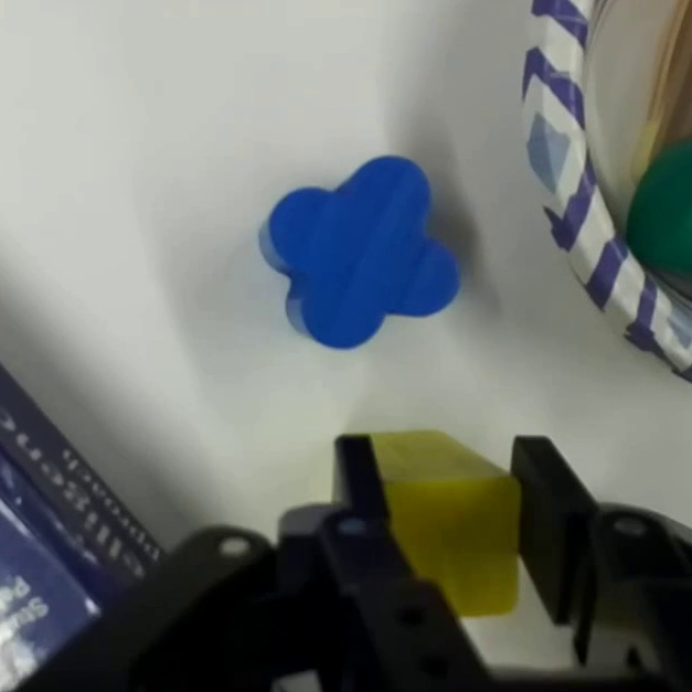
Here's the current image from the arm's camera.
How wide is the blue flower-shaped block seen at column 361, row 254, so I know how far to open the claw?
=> 3.4 cm
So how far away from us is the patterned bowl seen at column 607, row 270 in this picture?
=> 18.7 cm
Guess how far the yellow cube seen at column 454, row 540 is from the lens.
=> 16.2 cm
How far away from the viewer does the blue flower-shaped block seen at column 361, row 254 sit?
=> 17.9 cm
